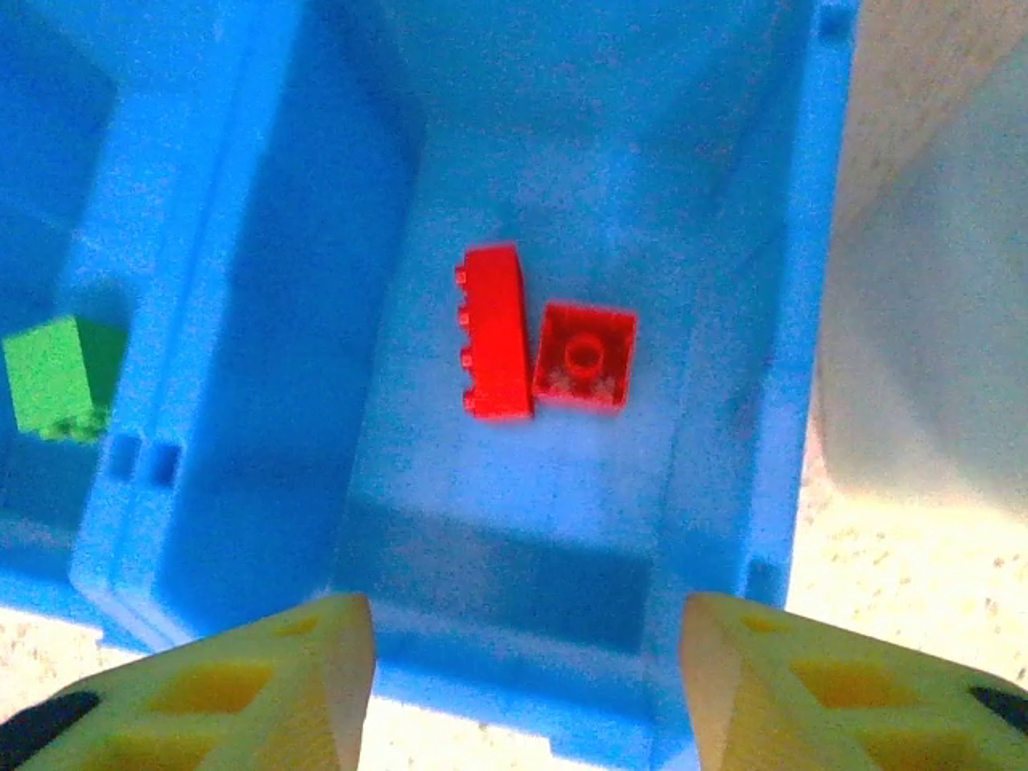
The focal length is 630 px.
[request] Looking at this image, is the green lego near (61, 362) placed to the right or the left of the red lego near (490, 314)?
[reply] Left.
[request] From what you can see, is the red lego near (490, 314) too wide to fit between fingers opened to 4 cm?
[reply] No.
